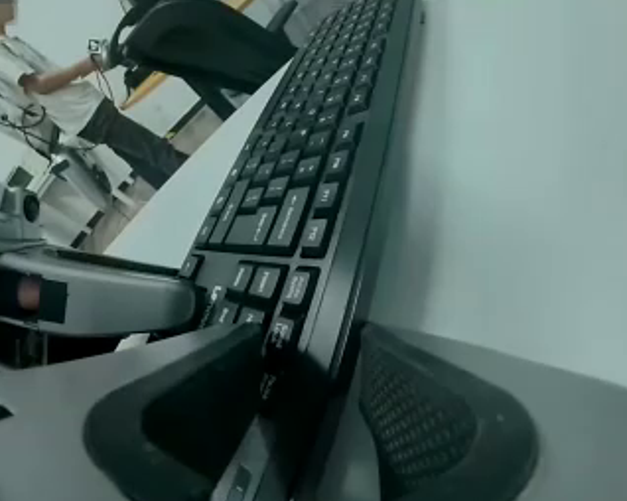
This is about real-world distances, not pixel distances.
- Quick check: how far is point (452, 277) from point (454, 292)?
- 7 mm
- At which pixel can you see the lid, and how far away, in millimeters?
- lid not visible
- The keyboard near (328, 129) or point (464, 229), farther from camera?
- the keyboard near (328, 129)
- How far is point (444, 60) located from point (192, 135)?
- 2618 mm
